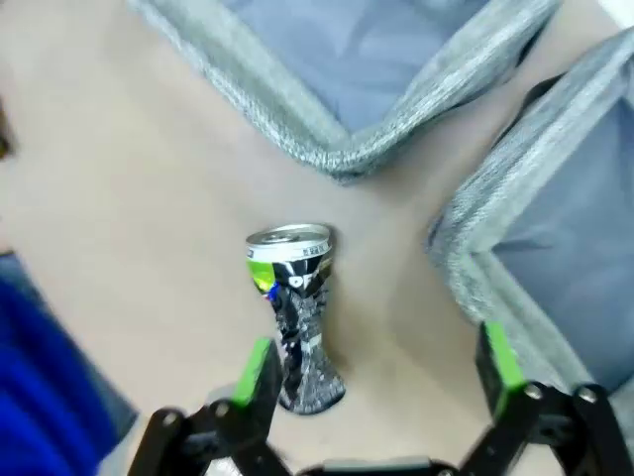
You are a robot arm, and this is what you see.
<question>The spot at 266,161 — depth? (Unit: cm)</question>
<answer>24.9 cm</answer>
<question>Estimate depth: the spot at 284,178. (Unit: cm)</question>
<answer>24.9 cm</answer>
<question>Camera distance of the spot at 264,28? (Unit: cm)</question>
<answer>21.6 cm</answer>
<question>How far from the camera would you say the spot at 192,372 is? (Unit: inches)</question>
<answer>12.2 in</answer>
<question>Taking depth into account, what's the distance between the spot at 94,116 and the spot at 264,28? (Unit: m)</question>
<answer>0.177 m</answer>
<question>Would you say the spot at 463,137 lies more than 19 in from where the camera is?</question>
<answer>no</answer>
